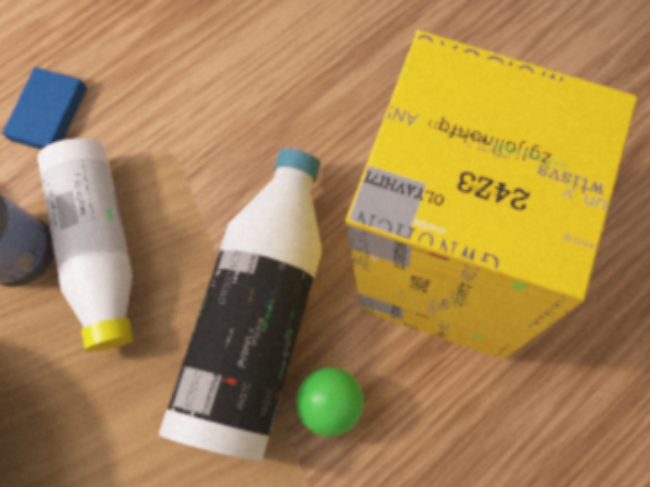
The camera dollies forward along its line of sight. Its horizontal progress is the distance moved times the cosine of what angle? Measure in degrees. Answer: 74°
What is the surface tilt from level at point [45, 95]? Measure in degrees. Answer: 0°
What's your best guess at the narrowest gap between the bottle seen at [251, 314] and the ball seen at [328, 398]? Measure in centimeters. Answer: 1 cm
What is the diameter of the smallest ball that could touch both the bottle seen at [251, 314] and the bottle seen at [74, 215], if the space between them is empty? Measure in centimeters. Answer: 4 cm
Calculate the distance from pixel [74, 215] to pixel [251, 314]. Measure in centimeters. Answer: 14 cm
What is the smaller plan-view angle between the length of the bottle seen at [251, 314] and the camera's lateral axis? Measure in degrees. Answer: 75°
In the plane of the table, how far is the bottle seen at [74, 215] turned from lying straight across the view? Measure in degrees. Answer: 74°
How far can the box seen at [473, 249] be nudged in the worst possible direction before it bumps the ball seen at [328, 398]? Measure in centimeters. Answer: 4 cm
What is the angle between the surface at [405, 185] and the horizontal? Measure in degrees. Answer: 0°
